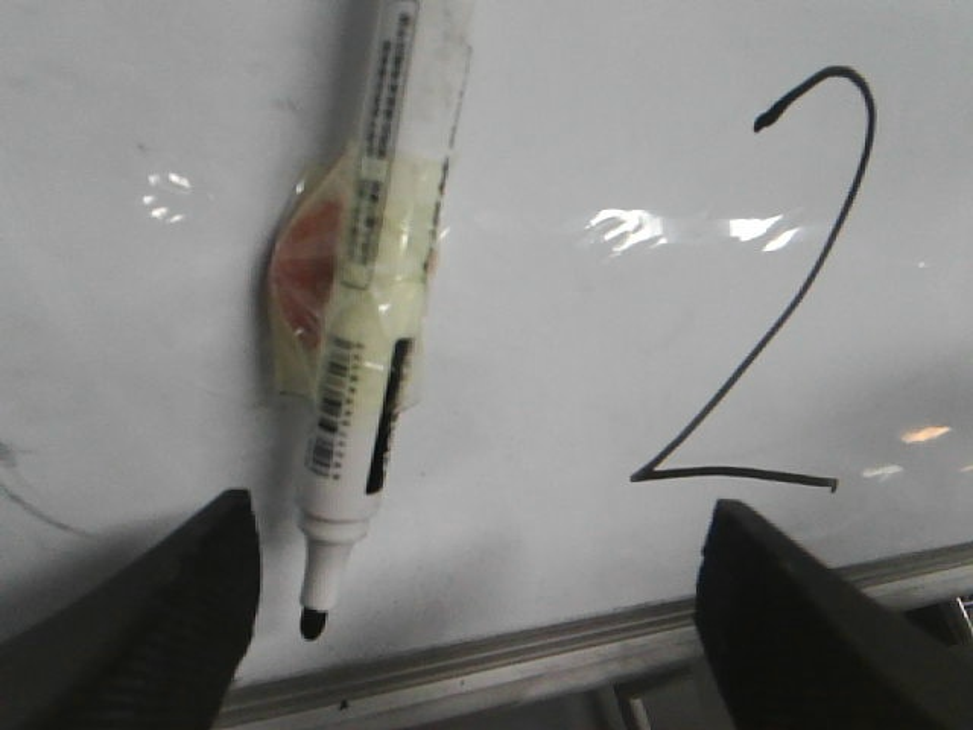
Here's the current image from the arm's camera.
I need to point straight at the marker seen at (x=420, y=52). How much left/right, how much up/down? Left: 0.9 cm, up: 7.2 cm
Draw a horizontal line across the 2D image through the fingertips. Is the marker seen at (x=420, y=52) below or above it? Above
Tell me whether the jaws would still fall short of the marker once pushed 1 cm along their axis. Yes
